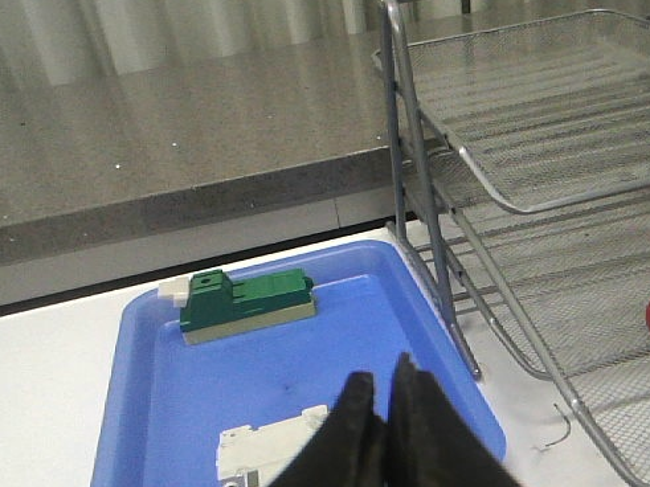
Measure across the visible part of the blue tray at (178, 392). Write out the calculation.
Real span ~ 25.8 cm
Edges: (97, 452), (446, 333)
Span in pixels = sqrt((446 - 97)**2 + (452 - 333)**2) = 369 px
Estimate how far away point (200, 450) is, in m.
0.47
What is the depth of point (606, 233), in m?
0.65
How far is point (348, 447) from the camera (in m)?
0.09
